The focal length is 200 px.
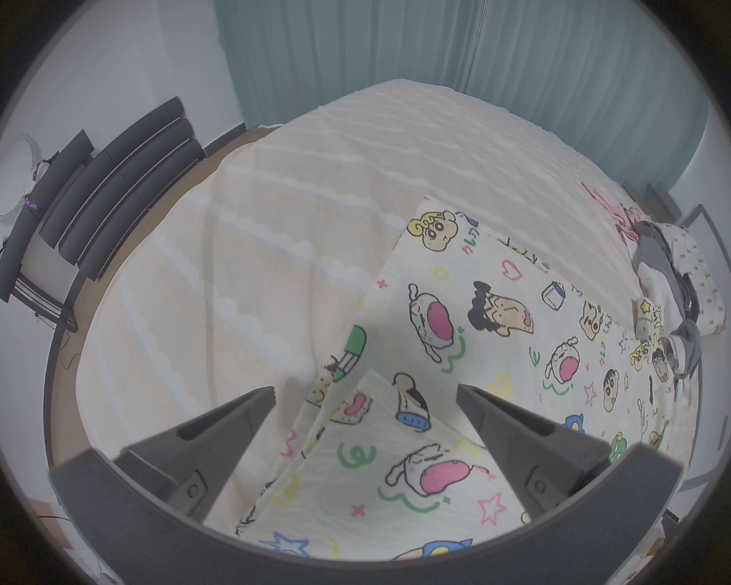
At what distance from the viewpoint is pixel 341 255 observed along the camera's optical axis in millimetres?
164

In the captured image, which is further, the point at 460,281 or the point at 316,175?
the point at 316,175

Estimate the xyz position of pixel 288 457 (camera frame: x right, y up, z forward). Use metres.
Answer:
(-0.047, -0.102, 0.096)

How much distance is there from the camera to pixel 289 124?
324mm

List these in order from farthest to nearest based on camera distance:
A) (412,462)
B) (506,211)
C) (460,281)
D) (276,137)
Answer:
1. (276,137)
2. (506,211)
3. (460,281)
4. (412,462)

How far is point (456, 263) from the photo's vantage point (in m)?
0.160

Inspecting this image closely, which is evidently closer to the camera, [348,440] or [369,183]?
[348,440]

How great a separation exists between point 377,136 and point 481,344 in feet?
1.117

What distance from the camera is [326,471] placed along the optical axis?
0.082 meters

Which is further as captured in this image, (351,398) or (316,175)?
(316,175)

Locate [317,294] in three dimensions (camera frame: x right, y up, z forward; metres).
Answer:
(-0.036, -0.002, 0.148)

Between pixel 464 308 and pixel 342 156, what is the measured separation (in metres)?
0.249

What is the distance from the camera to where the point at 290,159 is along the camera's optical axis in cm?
24.2

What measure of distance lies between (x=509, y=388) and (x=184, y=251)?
0.326m

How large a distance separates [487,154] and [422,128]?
13.2cm

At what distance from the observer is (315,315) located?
5.51 inches

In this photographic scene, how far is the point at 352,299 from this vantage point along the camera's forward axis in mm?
146

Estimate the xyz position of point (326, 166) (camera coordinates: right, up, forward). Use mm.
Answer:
(-49, 163, 229)

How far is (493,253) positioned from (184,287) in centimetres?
29.4

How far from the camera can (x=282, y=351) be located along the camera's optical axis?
12.8 centimetres

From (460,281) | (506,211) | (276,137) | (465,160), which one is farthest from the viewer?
(276,137)

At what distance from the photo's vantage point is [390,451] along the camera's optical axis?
0.094 metres

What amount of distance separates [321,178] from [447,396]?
25.2 cm
